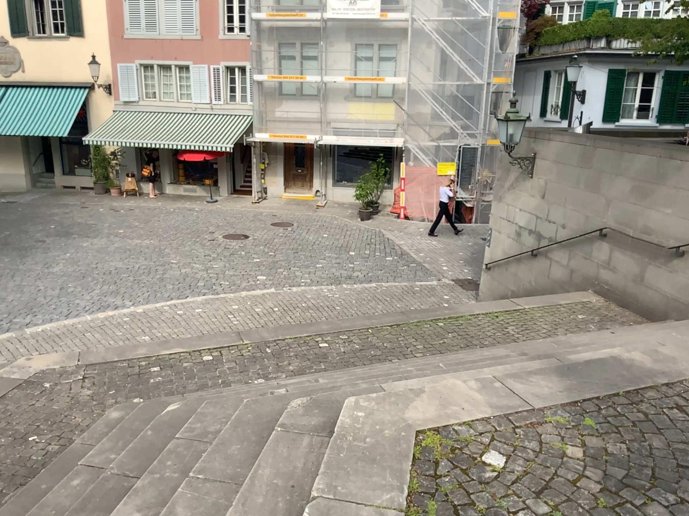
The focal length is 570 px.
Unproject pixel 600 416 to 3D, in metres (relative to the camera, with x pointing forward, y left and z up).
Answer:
(2.65, -1.22, -0.74)

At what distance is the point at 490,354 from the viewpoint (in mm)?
3537

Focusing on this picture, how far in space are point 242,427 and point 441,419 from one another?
107cm

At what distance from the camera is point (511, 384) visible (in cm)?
290

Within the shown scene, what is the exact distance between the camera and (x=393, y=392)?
2797mm

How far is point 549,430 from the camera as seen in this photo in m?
2.54

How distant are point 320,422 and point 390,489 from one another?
0.71 m

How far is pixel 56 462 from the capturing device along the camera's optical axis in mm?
3688

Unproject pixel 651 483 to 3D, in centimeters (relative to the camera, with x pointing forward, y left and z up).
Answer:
(220, -121, -88)

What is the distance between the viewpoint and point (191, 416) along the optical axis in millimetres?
3402

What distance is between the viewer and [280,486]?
2309 mm

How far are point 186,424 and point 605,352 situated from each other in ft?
8.26

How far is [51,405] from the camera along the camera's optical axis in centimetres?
485

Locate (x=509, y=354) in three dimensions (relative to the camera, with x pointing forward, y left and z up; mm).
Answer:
(3436, -1029, -585)

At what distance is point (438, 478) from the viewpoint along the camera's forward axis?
7.17 ft
